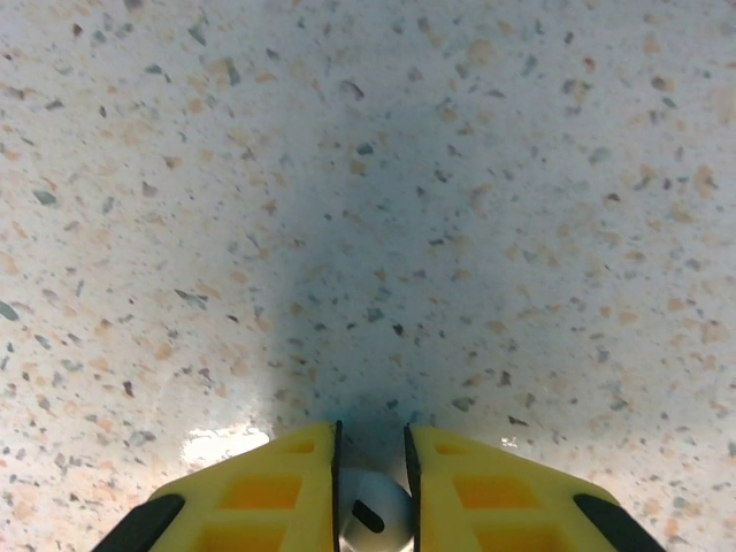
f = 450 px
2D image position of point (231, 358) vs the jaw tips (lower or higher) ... higher
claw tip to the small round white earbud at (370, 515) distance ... 1.3 cm
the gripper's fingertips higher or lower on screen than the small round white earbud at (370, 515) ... higher
